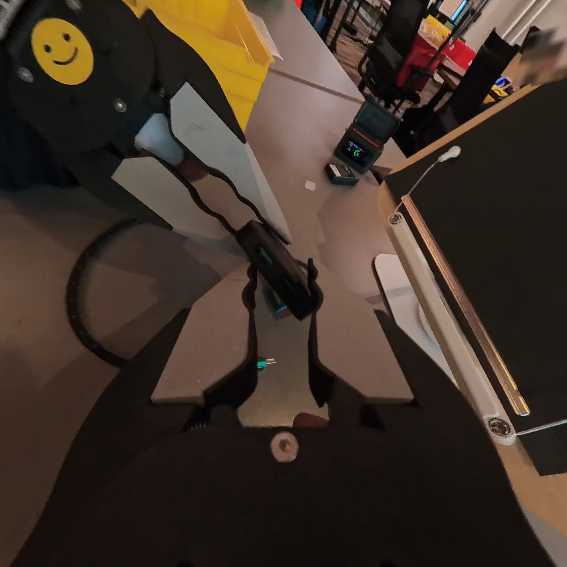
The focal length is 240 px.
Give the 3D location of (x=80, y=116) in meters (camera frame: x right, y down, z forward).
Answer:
(-0.103, -0.085, 0.120)

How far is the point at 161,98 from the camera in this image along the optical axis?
12.6 cm

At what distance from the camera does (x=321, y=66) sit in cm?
66.8

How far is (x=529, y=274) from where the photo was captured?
19.0cm

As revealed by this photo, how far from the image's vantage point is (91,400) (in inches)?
6.34

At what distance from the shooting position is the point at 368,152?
430 millimetres

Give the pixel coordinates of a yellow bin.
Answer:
(242,46)

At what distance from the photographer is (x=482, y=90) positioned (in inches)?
55.70

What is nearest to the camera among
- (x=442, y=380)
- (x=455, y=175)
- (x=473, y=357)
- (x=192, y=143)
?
(x=442, y=380)

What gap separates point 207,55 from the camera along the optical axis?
0.880 feet

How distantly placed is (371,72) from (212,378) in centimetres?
288.2

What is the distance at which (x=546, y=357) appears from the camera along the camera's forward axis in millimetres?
174

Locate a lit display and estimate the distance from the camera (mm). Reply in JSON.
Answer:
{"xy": [362, 144], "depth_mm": 425}

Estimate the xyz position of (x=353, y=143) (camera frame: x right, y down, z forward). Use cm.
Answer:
(12.6, -25.3, 42.9)

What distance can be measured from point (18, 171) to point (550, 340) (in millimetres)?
433

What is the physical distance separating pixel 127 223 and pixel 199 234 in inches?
4.98

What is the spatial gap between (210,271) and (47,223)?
13.8cm

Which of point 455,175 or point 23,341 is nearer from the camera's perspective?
point 23,341

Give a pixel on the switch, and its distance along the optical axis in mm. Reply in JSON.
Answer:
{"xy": [285, 282], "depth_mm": 125}

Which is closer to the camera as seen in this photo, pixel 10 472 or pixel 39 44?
pixel 39 44
